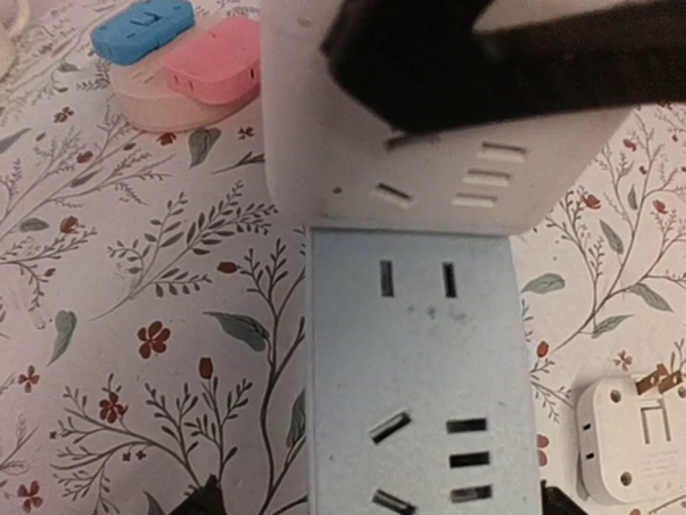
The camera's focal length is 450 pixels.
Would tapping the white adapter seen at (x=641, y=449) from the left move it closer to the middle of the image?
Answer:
no
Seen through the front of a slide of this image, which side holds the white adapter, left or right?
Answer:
right
